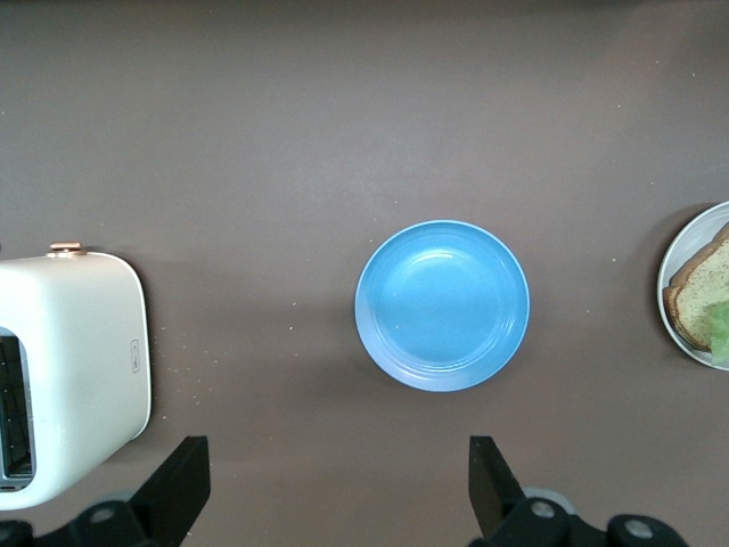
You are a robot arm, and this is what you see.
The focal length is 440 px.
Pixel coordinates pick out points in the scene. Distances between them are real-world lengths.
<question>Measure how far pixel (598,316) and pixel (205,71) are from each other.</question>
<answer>Roughly 54.3 centimeters</answer>
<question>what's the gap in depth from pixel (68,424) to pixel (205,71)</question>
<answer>Roughly 11.0 centimeters</answer>
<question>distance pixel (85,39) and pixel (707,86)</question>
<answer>Roughly 70.9 centimeters</answer>
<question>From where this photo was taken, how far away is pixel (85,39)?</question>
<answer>Roughly 50.4 centimeters</answer>
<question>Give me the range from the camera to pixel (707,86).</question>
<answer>Roughly 49.3 centimeters</answer>
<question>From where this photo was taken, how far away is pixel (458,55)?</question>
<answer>Roughly 49.7 centimeters</answer>
